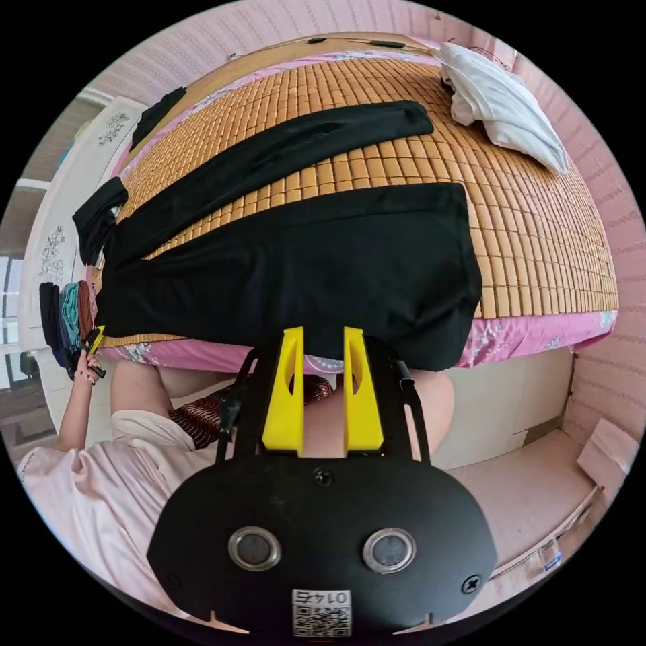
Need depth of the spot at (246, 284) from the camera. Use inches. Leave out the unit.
8.4

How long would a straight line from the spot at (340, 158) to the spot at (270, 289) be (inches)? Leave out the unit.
7.7

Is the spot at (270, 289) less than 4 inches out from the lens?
no

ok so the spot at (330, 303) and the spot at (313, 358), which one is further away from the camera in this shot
spot at (313, 358)

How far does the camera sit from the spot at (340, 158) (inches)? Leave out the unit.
7.3

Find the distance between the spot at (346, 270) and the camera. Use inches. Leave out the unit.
7.4

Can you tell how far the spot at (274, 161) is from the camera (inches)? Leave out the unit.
7.5

